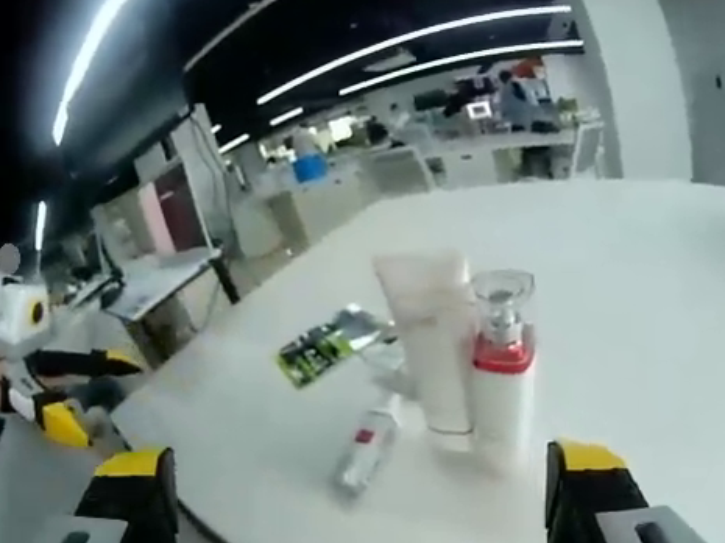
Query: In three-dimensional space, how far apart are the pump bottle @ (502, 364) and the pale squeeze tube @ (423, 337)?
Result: 5.7 cm
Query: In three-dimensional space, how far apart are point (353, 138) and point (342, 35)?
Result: 196.8 cm
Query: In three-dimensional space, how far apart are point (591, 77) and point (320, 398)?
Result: 616.2 cm
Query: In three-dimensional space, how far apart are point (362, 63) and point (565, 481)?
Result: 579.0 cm
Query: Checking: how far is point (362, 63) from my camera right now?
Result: 467.6 cm
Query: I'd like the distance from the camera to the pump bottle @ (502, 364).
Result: 17.3 cm
